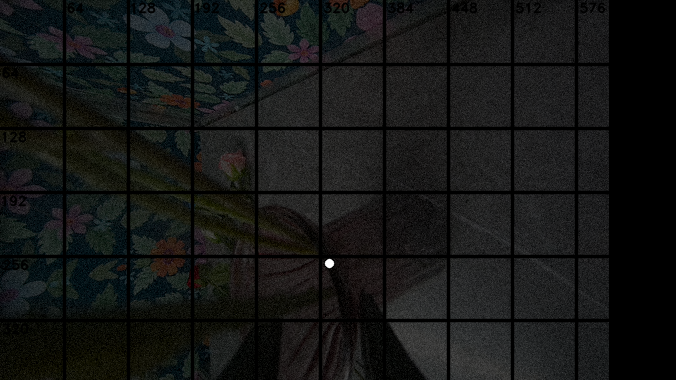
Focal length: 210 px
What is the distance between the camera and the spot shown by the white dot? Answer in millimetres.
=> 100 millimeters
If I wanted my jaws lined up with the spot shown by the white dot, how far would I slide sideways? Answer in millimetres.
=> right: 7 millimeters
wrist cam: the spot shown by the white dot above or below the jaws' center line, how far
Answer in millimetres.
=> up: 12 millimeters
